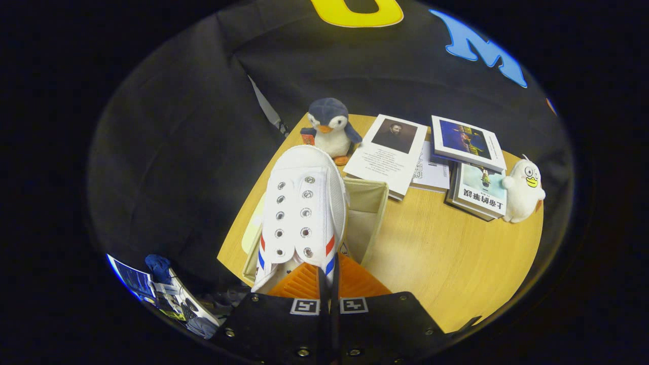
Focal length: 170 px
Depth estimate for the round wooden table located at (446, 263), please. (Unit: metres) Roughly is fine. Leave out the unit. 0.29
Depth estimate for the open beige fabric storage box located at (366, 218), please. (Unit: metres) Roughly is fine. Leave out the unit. 0.40
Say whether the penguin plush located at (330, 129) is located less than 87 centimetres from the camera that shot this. Yes
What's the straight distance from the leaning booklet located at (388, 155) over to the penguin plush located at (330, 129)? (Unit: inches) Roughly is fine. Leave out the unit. 7
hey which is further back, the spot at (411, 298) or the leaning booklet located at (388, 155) leaning booklet located at (388, 155)
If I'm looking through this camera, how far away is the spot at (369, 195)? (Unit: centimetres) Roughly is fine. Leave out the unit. 31
